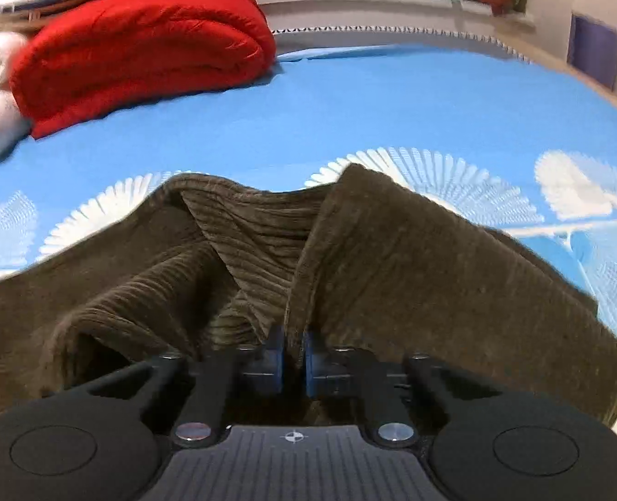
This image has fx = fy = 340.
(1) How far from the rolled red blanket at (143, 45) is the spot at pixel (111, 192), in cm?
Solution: Around 32.5 cm
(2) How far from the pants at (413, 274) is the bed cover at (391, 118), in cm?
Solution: Around 41.1 cm
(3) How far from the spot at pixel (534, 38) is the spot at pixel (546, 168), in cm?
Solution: Around 107.9 cm
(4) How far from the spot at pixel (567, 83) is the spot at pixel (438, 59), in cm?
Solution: Around 38.0 cm
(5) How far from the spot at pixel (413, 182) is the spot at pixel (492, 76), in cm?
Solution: Around 54.4 cm
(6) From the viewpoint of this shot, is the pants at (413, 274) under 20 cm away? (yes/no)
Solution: Yes
